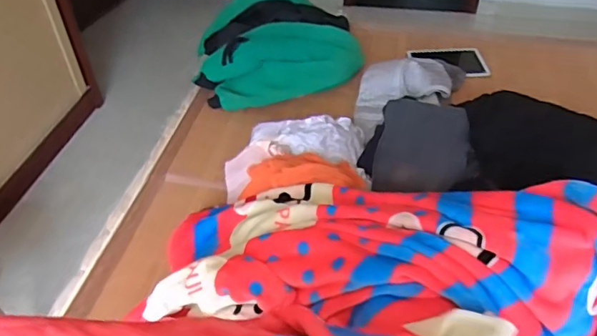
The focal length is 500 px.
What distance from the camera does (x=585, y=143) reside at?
914mm

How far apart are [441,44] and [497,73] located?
212 mm

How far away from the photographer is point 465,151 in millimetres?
1029

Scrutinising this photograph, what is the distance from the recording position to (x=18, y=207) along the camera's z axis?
1.875m

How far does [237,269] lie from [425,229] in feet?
0.939

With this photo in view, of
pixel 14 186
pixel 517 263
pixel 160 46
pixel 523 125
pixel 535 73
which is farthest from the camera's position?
pixel 160 46

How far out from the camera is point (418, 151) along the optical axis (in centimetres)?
107.5

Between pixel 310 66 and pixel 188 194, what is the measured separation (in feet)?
1.686

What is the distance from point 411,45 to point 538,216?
1.060m

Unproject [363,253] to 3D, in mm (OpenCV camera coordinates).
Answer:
(95, 125, 733)

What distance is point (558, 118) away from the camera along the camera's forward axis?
958 millimetres

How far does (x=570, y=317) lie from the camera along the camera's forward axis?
0.683 metres

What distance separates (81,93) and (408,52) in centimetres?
142.2

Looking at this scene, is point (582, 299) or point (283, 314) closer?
point (283, 314)

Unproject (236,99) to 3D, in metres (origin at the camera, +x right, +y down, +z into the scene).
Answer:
(-0.177, -0.194, 1.424)

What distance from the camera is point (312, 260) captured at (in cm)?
75.1

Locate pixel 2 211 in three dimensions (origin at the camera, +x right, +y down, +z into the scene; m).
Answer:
(-1.092, 0.159, 1.852)

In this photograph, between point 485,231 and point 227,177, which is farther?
point 227,177

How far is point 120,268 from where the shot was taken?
106.6 cm

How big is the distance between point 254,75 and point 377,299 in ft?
2.936

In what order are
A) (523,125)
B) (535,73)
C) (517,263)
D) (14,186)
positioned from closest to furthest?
1. (517,263)
2. (523,125)
3. (535,73)
4. (14,186)

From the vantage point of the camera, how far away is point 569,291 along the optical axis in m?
0.679

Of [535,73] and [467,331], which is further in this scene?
[535,73]
